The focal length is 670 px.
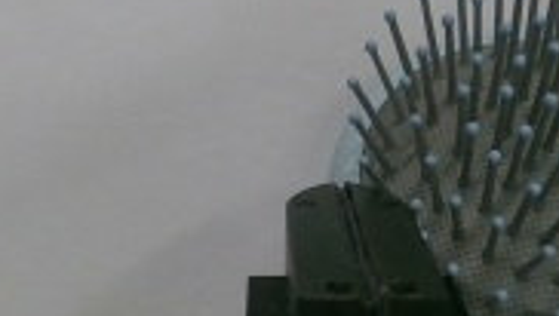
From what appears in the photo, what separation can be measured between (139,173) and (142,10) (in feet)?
0.15

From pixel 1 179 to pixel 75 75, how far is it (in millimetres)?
29

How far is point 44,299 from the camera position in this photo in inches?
4.72

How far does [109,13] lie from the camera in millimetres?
161

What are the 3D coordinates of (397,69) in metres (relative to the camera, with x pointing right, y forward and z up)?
(0.026, 0.151, 0.020)

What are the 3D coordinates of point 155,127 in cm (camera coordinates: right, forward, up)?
(-2.6, 14.2, 0.6)

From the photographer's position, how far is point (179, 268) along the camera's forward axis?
12.3 centimetres

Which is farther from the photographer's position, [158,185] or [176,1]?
[176,1]

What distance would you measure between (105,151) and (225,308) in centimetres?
4.3

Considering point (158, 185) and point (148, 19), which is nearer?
point (158, 185)

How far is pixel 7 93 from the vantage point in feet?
0.48

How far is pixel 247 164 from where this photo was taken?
0.448 feet

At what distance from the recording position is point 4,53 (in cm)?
15.4

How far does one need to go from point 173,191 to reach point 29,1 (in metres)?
0.07

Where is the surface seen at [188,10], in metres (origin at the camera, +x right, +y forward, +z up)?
(-0.022, 0.161, 0.035)

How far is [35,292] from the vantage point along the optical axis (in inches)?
4.75

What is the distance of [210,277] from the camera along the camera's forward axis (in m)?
0.12

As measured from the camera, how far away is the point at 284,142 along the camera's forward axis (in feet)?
0.46

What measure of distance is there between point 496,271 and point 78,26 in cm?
11.0

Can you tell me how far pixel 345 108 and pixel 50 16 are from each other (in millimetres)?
74
